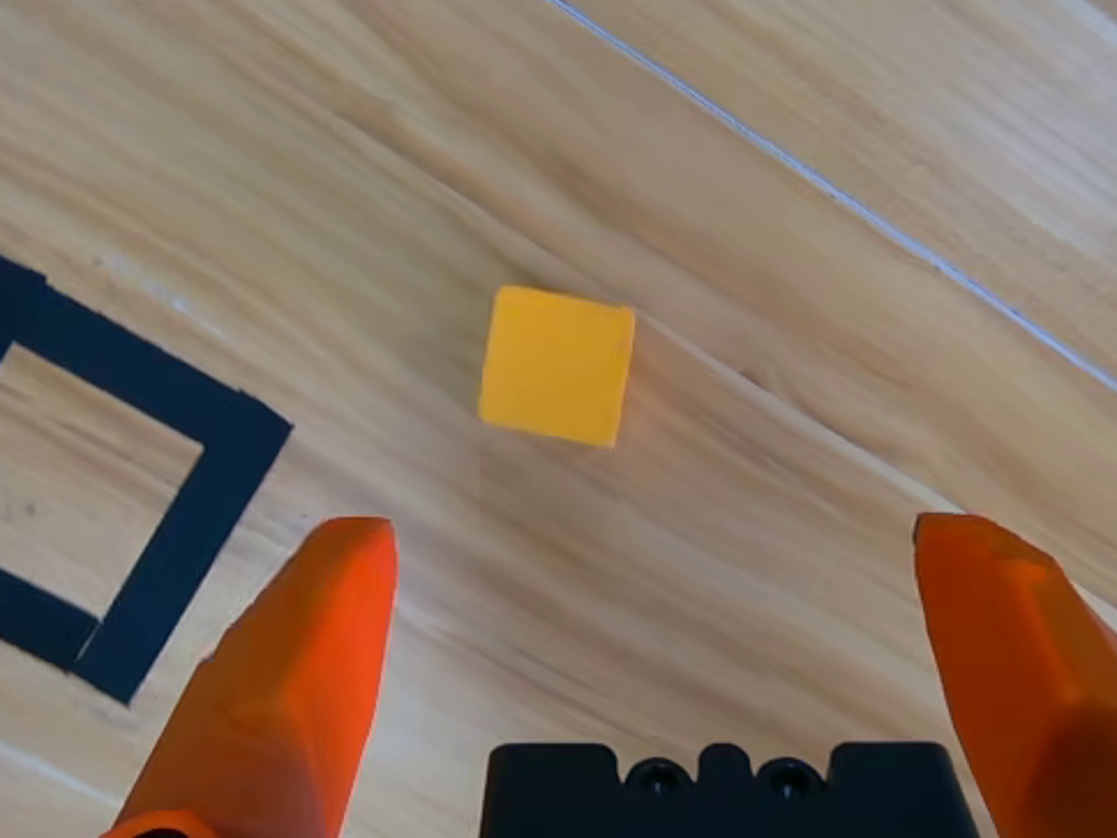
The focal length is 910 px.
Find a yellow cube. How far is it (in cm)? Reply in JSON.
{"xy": [557, 368], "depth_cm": 24.9}
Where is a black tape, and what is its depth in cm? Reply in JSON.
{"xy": [3, 303], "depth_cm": 26.6}
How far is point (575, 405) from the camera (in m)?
0.250
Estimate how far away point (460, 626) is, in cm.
29.3
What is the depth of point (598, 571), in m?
0.297
